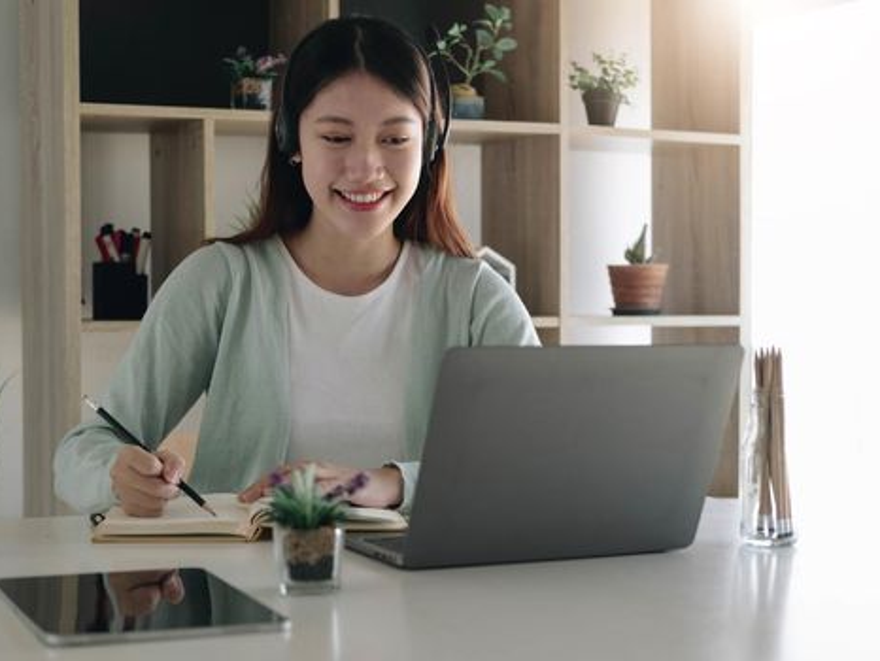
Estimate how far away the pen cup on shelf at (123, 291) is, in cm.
339.3
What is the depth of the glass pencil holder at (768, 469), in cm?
179.6
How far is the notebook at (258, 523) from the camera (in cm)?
179.6
